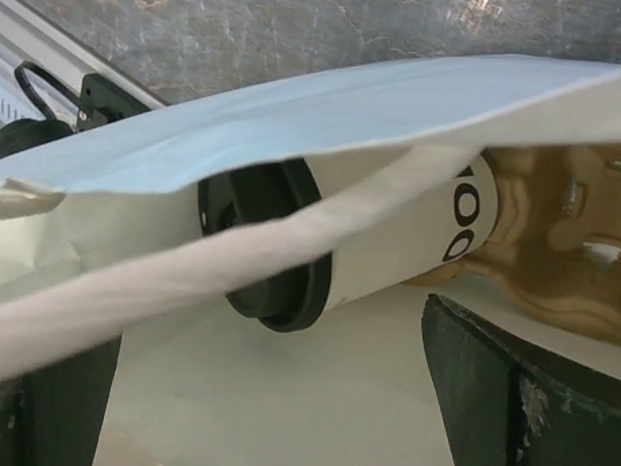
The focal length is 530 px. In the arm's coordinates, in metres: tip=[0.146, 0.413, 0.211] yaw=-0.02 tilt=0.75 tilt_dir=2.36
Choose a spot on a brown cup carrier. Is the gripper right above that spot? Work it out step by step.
Brown cup carrier: at (598, 247)
Where the gripper would land: (363, 239)
Gap right in the picture ≈ 0.074 m
Gap up in the picture ≈ -0.025 m
Picture right, in the arm's axes = (cos(yaw), sin(yaw)) = (cos(-0.02), sin(-0.02)) = (1.000, -0.020)
Picture up, in the arm's axes = (-sin(yaw), cos(yaw)) = (0.020, 1.000)
Move = gap right × picture right + gap up × picture up = 0.074 × (1.000, -0.020) + (-0.025) × (0.020, 1.000) = (0.073, -0.026) m
Target = tip + move = (0.146, 0.413) + (0.073, -0.026) = (0.219, 0.387) m
Length of the move = √(0.073² + (-0.026)²) = 0.077 m
Lined up (within 0.02 m)? 0.077 ≥ 0.02, so no
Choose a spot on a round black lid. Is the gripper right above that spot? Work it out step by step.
Round black lid: at (269, 191)
Where the gripper would land: (363, 239)
Gap right in the picture ≈ -0.032 m
Gap up in the picture ≈ 0.017 m
Picture right, in the arm's axes = (cos(yaw), sin(yaw)) = (cos(-0.02), sin(-0.02)) = (1.000, -0.020)
Picture up, in the arm's axes = (-sin(yaw), cos(yaw)) = (0.020, 1.000)
Move = gap right × picture right + gap up × picture up = -0.032 × (1.000, -0.020) + 0.017 × (0.020, 1.000) = (-0.032, 0.018) m
Target = tip + move = (0.146, 0.413) + (-0.032, 0.018) = (0.114, 0.431) m
Length of the move = √((-0.032)² + 0.018²) = 0.037 m
Lined up (within 0.02 m)? 0.037 ≥ 0.02, so no
